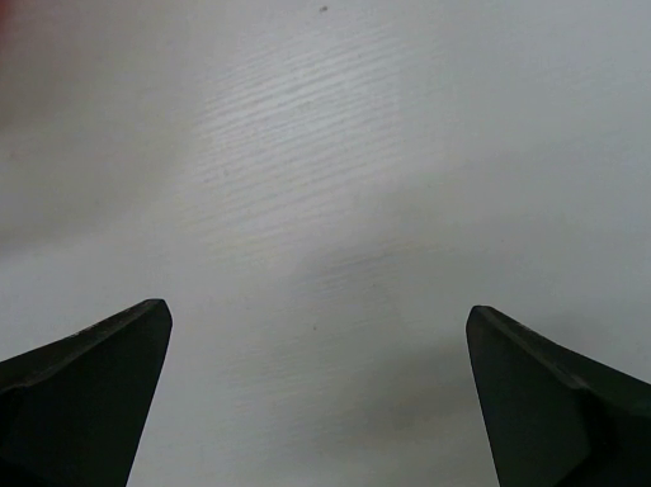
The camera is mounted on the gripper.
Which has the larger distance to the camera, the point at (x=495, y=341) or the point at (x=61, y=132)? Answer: Looks like the point at (x=61, y=132).
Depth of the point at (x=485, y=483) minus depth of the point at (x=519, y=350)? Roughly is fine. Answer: The point at (x=485, y=483) is 16 centimeters farther back.
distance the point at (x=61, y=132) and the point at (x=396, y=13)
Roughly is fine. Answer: Estimated: 20 centimeters.
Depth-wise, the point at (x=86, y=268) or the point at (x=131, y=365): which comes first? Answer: I'd say the point at (x=131, y=365).
